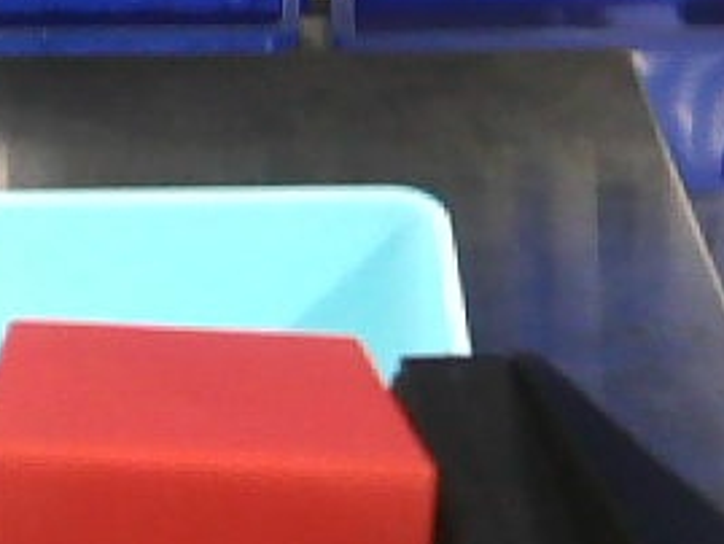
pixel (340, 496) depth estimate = 96 mm.
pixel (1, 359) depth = 108 mm.
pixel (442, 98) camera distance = 593 mm.
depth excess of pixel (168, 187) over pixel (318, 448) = 445 mm.
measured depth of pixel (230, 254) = 380 mm.
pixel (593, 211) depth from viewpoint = 535 mm.
